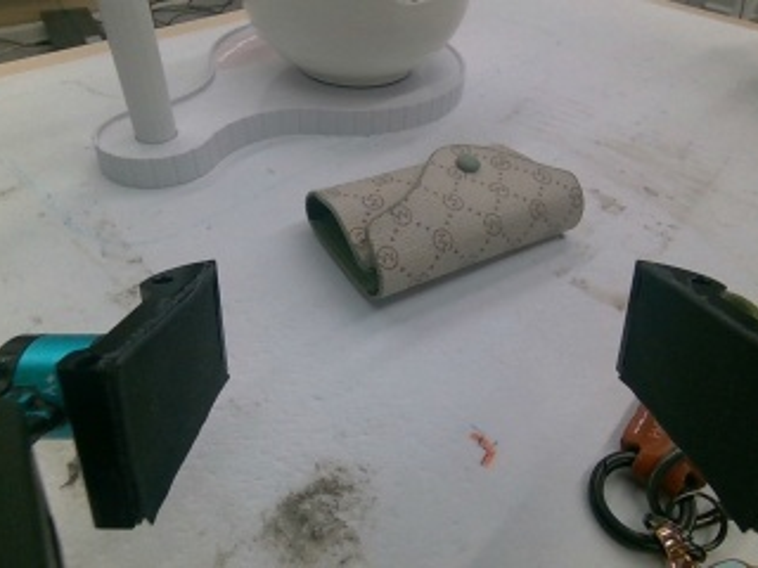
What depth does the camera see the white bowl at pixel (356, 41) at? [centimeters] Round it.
~27 cm.
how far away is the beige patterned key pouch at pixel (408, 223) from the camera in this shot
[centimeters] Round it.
~19 cm.
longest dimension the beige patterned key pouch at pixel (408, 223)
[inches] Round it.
~4 in.
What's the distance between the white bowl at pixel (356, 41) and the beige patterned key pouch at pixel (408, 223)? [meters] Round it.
~0.14 m.
